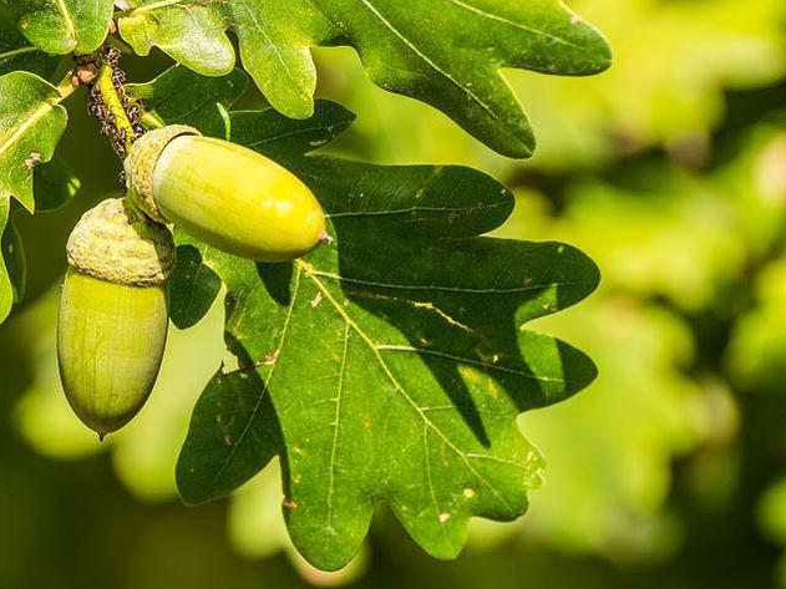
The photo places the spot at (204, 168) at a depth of 10.6 inches.
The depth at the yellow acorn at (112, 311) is 11.0 inches.
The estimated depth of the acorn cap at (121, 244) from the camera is 11.1 inches.
